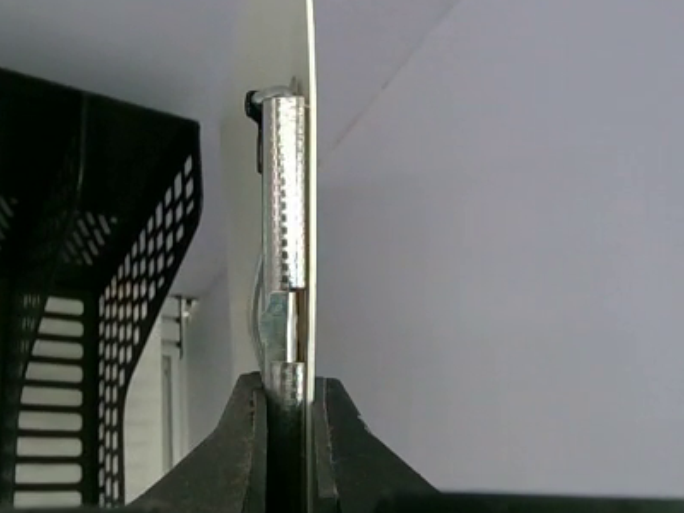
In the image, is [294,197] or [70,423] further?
[70,423]

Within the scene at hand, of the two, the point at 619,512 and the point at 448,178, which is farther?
the point at 448,178

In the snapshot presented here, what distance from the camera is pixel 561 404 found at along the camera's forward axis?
0.34 m

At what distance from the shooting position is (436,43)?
1.570 ft

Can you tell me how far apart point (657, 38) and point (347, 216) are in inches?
10.15

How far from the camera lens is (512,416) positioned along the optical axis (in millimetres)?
365

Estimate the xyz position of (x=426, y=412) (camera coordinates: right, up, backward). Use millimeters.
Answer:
(52, -98, -420)

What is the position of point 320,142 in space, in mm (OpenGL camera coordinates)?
(-18, 94, -566)

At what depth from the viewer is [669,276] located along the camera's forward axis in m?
0.31

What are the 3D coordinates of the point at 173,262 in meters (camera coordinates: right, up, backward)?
(-0.122, -0.004, -0.481)

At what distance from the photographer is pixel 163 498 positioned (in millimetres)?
79

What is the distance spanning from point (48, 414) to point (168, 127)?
0.29 meters

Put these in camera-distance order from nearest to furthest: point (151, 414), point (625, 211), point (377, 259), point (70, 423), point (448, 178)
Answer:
point (625, 211) < point (448, 178) < point (377, 259) < point (70, 423) < point (151, 414)

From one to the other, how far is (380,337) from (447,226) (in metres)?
0.09

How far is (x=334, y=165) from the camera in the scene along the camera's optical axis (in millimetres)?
565

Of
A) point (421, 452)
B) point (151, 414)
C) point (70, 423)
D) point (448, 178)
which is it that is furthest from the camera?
point (151, 414)

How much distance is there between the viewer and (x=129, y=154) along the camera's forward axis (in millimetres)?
500

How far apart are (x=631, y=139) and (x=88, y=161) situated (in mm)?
368

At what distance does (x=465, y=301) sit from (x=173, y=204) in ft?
0.76

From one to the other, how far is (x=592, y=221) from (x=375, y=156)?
0.21m

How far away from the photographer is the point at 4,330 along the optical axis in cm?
60.0

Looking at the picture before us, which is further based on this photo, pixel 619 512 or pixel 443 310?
pixel 443 310

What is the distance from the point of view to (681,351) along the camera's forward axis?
0.30 m
